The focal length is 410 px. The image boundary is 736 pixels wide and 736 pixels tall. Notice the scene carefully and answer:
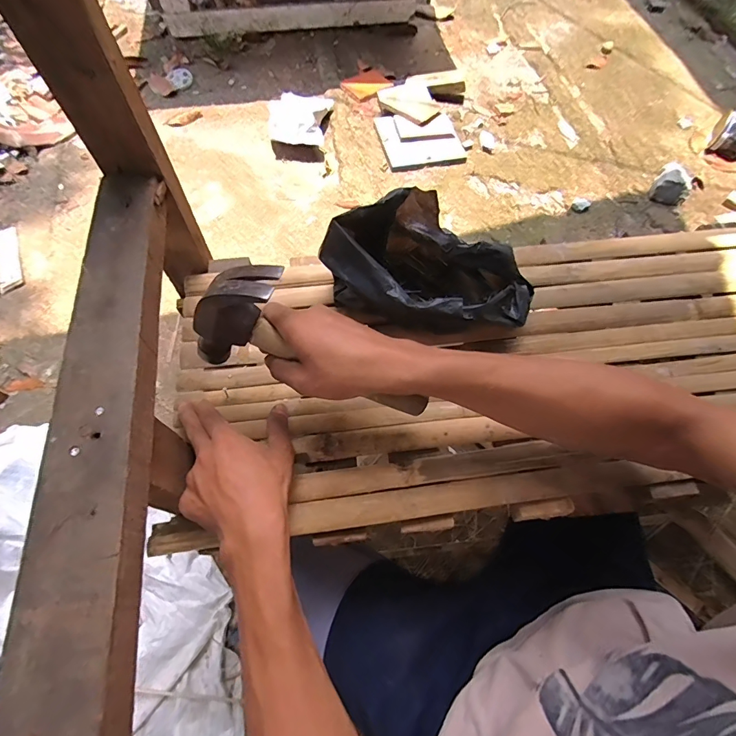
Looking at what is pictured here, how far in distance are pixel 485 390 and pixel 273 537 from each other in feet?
0.67

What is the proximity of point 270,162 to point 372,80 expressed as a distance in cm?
51.3

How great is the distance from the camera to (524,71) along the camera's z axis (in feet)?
4.98

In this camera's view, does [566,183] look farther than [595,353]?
Yes

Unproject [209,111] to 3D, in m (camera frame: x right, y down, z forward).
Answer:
(-0.537, -0.868, 1.384)

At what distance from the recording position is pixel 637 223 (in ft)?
4.06

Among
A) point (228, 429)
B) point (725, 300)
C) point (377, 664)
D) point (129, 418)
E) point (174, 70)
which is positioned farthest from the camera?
point (174, 70)

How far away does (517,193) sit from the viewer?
4.139ft

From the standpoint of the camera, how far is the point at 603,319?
0.50 metres

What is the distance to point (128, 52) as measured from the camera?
154.6 cm

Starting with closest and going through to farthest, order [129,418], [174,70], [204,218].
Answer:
[129,418] < [204,218] < [174,70]

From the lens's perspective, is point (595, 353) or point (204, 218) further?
point (204, 218)

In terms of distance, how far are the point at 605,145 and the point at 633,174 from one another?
15.5 centimetres

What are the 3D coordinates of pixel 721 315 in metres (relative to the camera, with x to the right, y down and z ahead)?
(0.433, -0.065, 0.501)

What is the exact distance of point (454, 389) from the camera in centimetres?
32.5

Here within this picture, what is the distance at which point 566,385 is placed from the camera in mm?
328

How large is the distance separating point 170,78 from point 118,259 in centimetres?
153.2

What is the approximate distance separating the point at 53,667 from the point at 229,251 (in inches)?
41.63

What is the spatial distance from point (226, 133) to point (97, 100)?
3.875 feet

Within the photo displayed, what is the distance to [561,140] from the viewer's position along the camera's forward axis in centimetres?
136.2

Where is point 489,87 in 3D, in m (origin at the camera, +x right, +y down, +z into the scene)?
(0.445, -1.023, 1.492)

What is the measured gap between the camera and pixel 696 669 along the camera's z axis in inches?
10.50

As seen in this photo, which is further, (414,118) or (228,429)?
(414,118)
